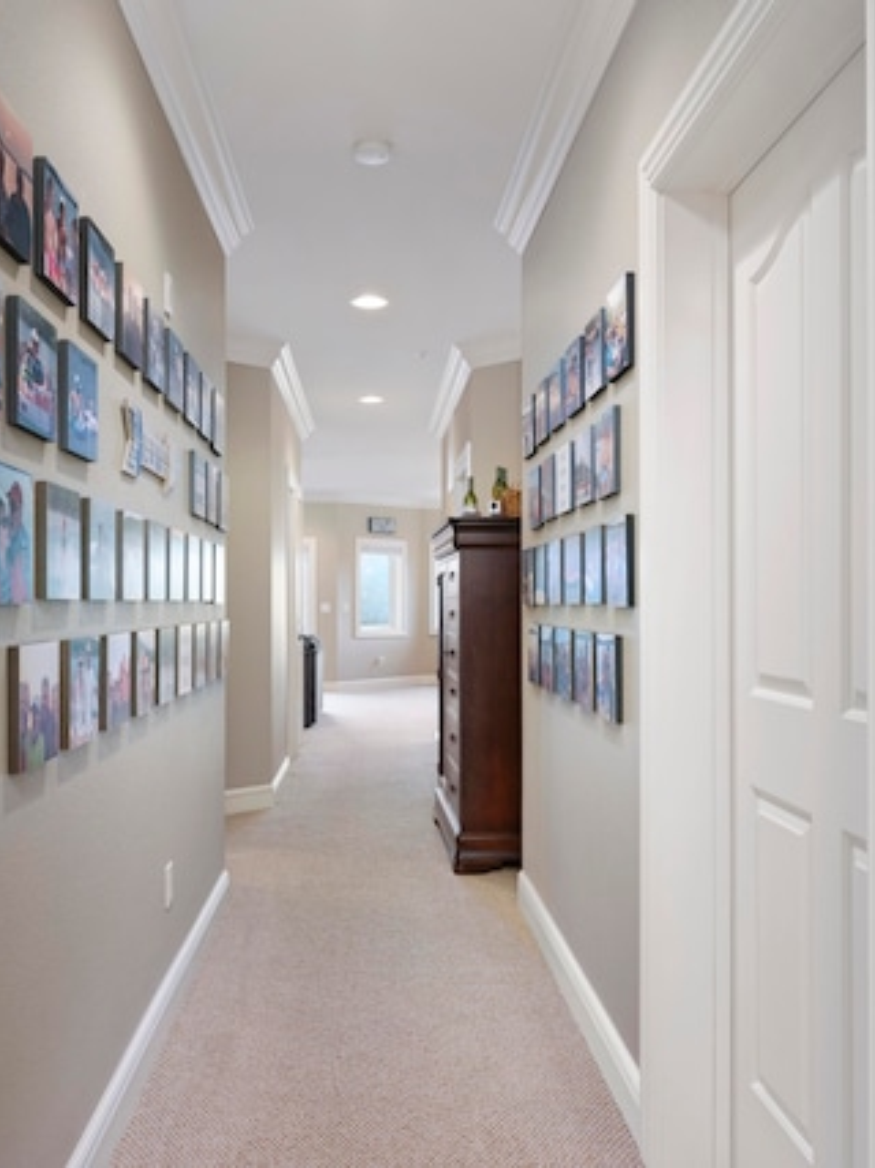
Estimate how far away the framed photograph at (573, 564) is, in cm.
253.9
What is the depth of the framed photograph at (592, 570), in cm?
231.1
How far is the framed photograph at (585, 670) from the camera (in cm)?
244.1
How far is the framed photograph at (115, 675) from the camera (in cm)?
192.3
